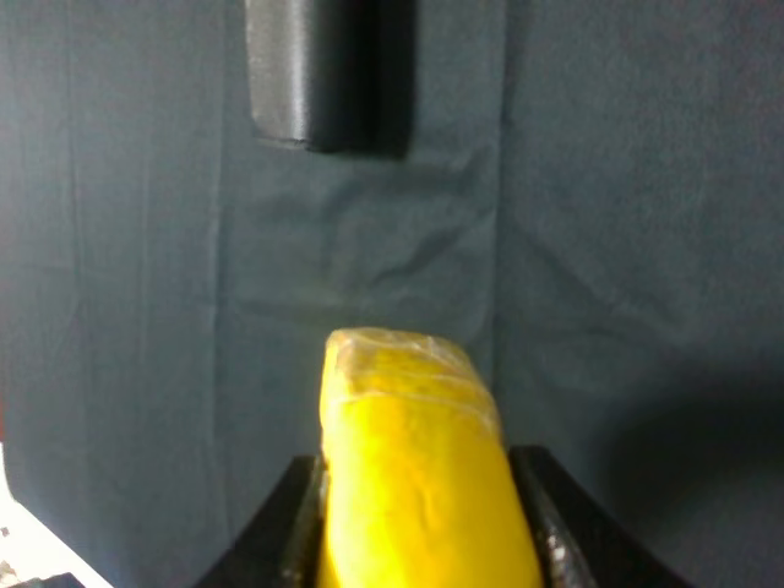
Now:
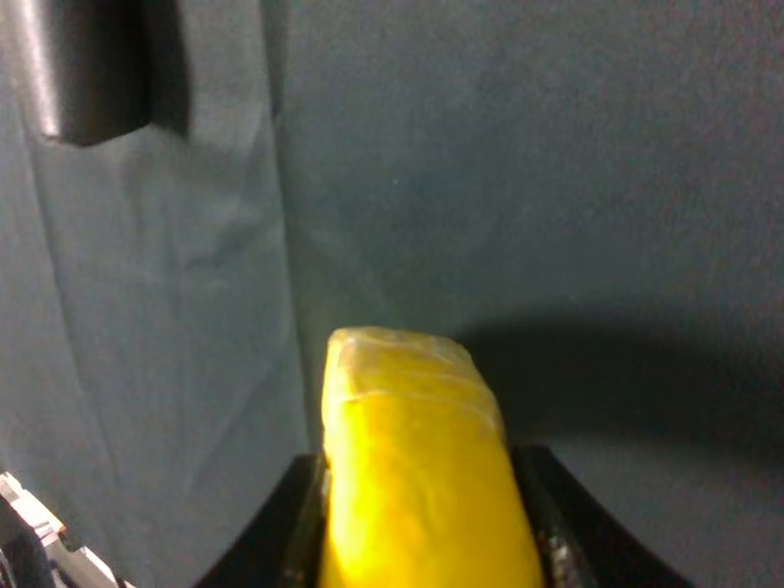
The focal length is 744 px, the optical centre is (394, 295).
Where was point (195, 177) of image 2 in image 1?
[402, 194]
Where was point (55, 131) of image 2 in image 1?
[303, 136]
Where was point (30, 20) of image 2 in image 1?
[302, 43]
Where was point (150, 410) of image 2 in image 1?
[294, 446]
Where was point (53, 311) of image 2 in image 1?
[202, 357]
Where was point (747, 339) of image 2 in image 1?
out of view
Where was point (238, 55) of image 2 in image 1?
[469, 80]
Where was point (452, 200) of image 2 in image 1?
[679, 174]
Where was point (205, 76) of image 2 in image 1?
[432, 102]
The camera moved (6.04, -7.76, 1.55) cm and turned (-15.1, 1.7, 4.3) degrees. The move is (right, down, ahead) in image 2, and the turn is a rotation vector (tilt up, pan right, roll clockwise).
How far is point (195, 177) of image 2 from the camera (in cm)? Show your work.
Match in image 1: (402, 194)
Lens distortion: small
Corrected for the turn = (402, 194) rotated by (15.1, -1.7, -4.3) degrees = (364, -18)
Parallax in y = -18 − 177 = -195 px
Pixels from centre = -18 − 295 = -313 px
Depth = (focal length × move down − pixels from centre × move ahead) ÷ parallax = (744 × (-7.76) − (-313) × 1.55) ÷ (-195) = (-5773.44 − (-485.15)) ÷ (-195) = -5288.29 ÷ (-195) = 27.1 cm
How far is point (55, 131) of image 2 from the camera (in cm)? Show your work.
Match in image 1: (303, 136)
Lens distortion: small
Corrected for the turn = (303, 136) rotated by (15.1, -1.7, -4.3) degrees = (250, -79)
Parallax in y = -79 − 131 = -210 px
Pixels from centre = -79 − 295 = -374 px
Depth = (focal length × move down − pixels from centre × move ahead) ÷ parallax = (744 × (-7.76) − (-374) × 1.55) ÷ (-210) = (-5773.44 − (-579.7)) ÷ (-210) = -5193.74 ÷ (-210) = 24.7 cm
